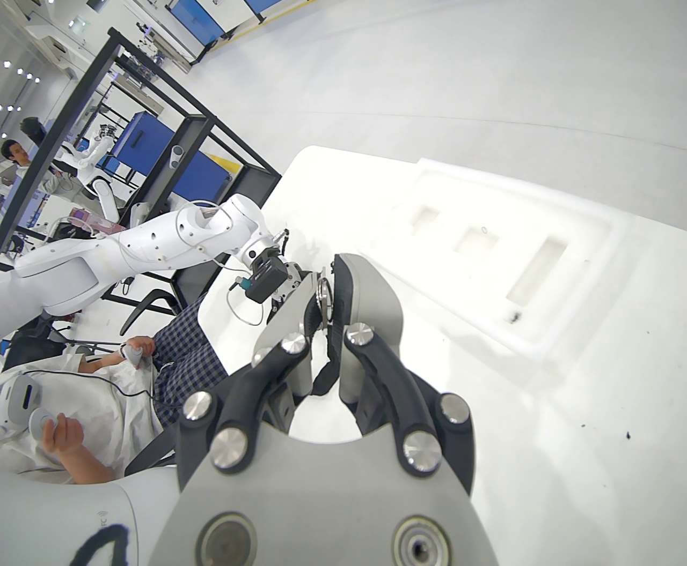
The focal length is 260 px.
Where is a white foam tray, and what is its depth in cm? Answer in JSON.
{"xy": [513, 256], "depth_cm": 33.3}
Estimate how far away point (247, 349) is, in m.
0.580
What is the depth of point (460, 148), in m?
1.160
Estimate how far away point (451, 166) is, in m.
0.415
